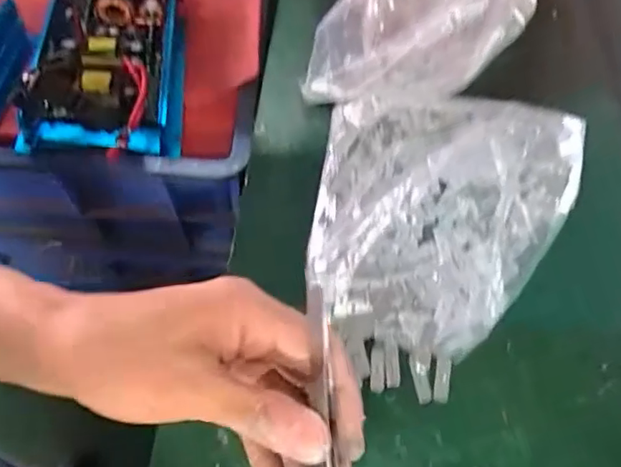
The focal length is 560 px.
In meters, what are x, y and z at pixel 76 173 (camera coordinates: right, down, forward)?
(-0.253, -0.065, 0.602)

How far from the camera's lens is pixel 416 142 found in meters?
0.413

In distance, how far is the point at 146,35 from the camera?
679 millimetres

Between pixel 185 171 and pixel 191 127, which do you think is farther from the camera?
pixel 191 127

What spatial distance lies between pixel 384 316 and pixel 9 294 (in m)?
0.211

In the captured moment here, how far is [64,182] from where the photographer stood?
2.063 feet

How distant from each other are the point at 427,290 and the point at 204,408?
18.6 centimetres

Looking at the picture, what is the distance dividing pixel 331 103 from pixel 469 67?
11.0 cm

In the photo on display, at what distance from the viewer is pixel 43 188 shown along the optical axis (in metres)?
0.643

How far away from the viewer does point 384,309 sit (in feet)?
1.166

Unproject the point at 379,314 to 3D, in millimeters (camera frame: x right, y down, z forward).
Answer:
(44, 52, 353)

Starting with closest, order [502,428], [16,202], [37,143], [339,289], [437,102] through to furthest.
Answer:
1. [502,428]
2. [339,289]
3. [437,102]
4. [37,143]
5. [16,202]

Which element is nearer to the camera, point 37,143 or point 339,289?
point 339,289

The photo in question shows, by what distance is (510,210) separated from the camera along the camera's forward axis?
38.7cm

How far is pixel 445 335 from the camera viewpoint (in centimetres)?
34.2

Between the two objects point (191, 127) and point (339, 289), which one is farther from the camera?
point (191, 127)

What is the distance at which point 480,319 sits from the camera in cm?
35.0

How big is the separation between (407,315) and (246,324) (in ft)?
0.486

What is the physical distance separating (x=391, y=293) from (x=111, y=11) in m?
0.526

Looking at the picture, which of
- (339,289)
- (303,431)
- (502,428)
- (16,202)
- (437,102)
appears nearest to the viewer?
(303,431)

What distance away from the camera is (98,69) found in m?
0.601

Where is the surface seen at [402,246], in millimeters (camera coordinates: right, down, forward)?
(63, 9, 380)

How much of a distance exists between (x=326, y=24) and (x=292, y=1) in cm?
7.8
